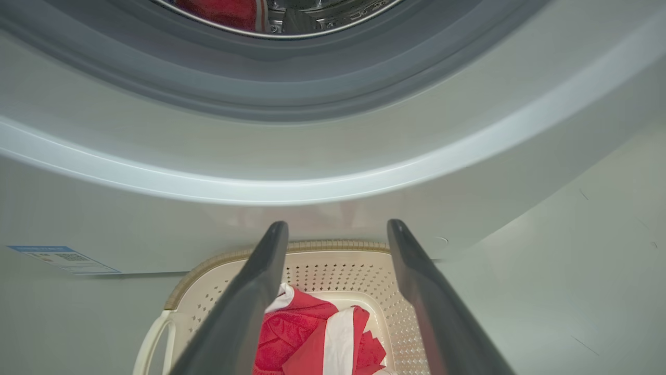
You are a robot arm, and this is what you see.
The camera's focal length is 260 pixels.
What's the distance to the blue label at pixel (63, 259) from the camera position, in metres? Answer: 0.259
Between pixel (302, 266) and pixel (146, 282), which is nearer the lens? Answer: pixel (302, 266)
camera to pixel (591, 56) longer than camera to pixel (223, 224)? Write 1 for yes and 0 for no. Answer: 0
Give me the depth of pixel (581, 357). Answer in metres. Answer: 0.367
